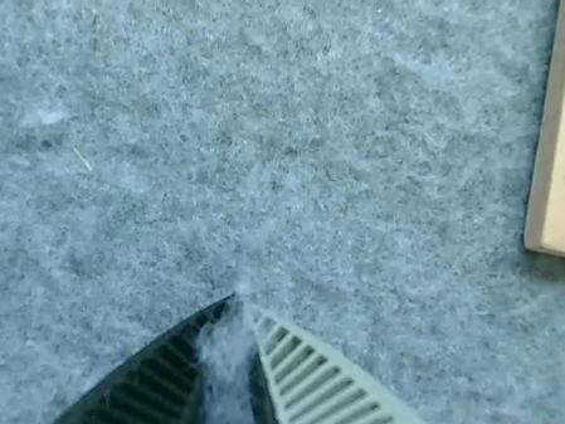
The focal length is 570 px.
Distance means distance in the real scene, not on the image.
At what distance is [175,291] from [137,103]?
4.4 centimetres

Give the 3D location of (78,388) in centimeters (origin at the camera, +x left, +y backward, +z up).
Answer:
(4.5, -12.5, -3.9)

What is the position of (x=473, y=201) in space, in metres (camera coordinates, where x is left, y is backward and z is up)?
(-0.044, -0.132, 0.002)

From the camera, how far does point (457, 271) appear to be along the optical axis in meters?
0.13

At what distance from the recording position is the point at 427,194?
0.431 feet

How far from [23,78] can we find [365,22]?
8.0cm

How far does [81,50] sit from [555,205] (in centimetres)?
11.1

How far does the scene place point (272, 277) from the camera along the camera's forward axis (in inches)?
5.06

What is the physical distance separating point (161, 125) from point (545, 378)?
4.09 inches

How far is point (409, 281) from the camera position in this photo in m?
0.13

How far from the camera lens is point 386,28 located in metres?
0.13

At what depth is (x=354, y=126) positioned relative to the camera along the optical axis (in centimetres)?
13.2

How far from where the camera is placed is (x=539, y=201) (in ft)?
0.42

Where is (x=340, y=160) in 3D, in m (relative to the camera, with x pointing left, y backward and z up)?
(-0.013, -0.131, 0.012)

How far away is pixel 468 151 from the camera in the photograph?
132 millimetres

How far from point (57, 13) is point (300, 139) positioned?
0.204ft

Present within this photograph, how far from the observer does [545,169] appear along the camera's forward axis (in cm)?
12.9

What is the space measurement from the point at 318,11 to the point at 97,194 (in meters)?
0.07
